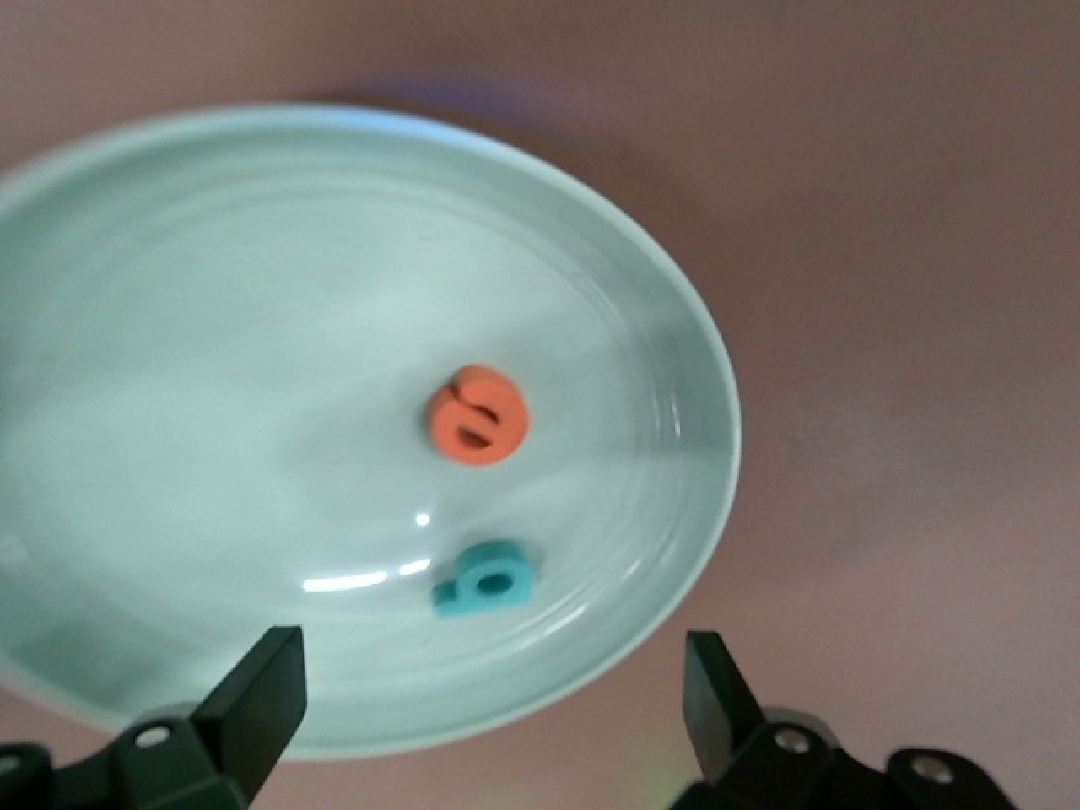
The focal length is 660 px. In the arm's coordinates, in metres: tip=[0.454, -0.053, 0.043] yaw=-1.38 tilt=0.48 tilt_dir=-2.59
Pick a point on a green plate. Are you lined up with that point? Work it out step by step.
Green plate: pixel (203, 253)
Where the gripper would land: (481, 531)
Offset right in the picture ≈ -0.055 m
Offset up in the picture ≈ 0.092 m
Picture right, in the arm's axes = (cos(yaw), sin(yaw)) = (cos(-1.38), sin(-1.38)) = (0.190, -0.982)
Picture up, in the arm's axes = (-sin(yaw), cos(yaw)) = (0.982, 0.190)
Move = offset right × picture right + offset up × picture up = -0.055 × (0.190, -0.982) + 0.092 × (0.982, 0.190) = (0.080, 0.071) m
Goal = tip + move = (0.454, -0.053) + (0.080, 0.071) = (0.534, 0.018) m
Length of the move = √(0.080² + 0.071²) = 0.107 m
Lined up (within 0.02 m)? 0.107 ≥ 0.02, so no
